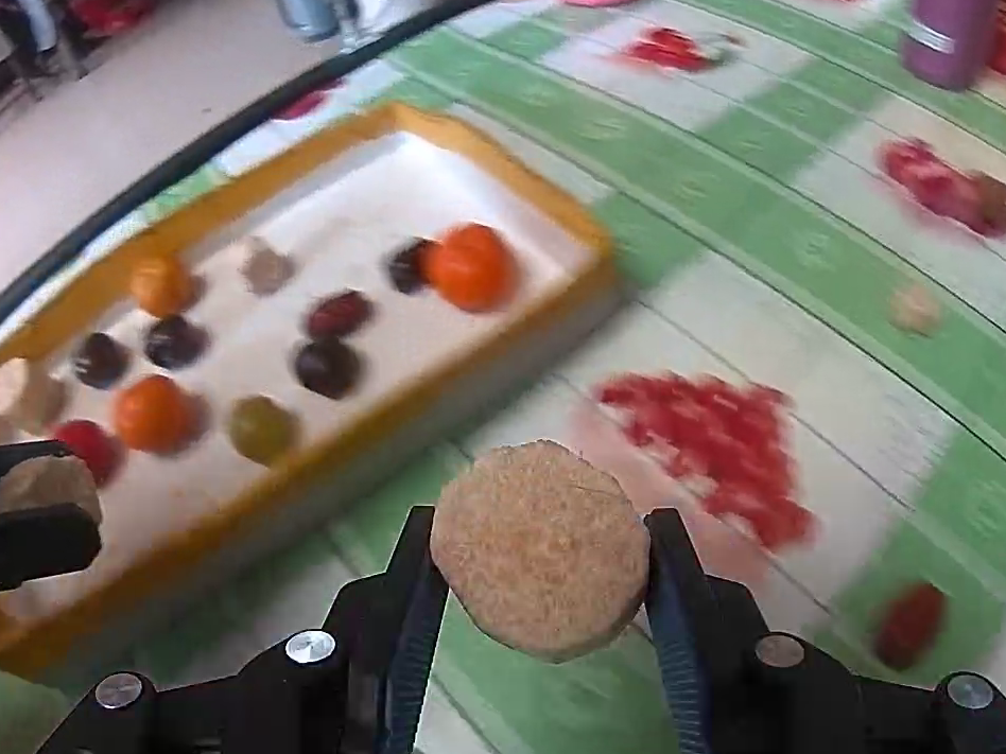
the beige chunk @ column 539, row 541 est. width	3.3 cm
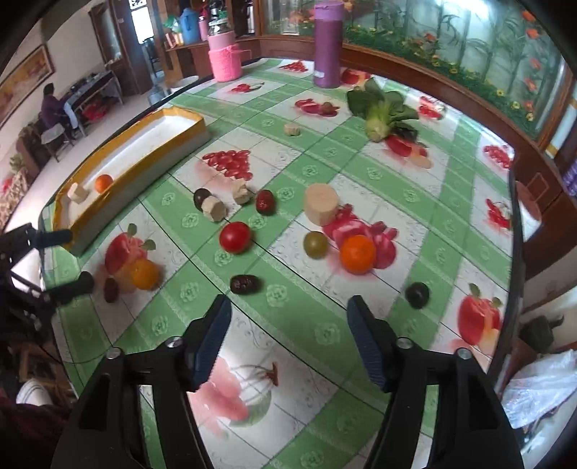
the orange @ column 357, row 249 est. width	3.4 cm
